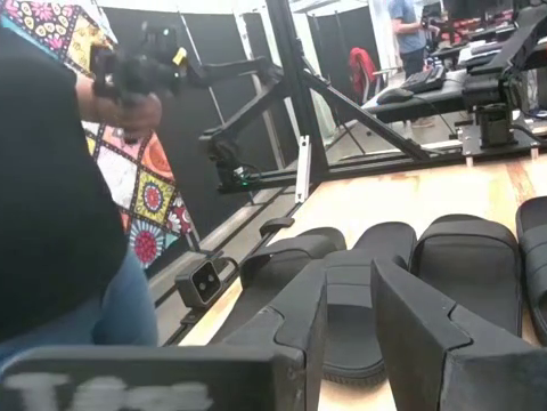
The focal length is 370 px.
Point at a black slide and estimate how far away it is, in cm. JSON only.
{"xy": [466, 256], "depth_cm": 35.9}
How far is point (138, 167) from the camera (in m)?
2.320
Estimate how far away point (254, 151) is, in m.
3.434
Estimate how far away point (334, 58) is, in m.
4.138
